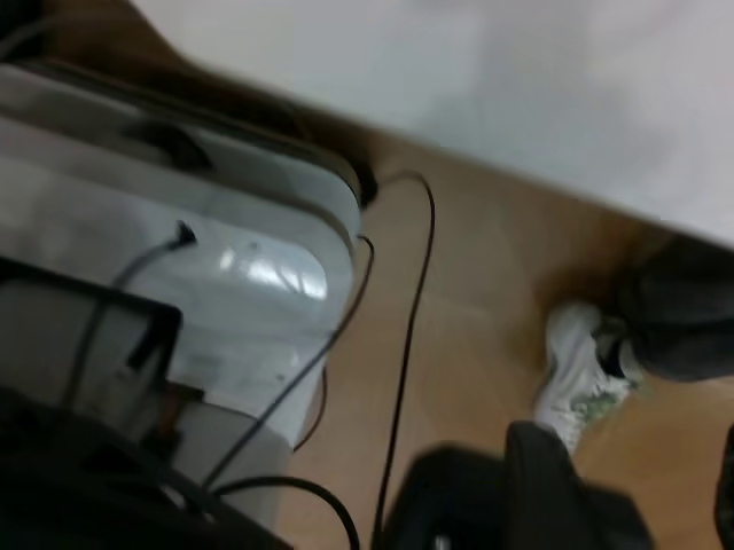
In camera coordinates, the white box seen at <168, 229> has a depth of 0.733 meters.
Comparing how far the white shoe seen at <579, 367> and point <371, 63> are from the camera, the nearer is point <371, 63>.
The camera sees point <491, 72> at a depth of 0.361 meters.
Taking depth into account, the white shoe seen at <579, 367> and the white box seen at <168, 229> are 0.828 meters apart.
Point <625, 329> has a depth from the camera of 1.229 meters.
Looking at point <396, 296> and point <459, 108>, the camera sits closer to point <459, 108>.
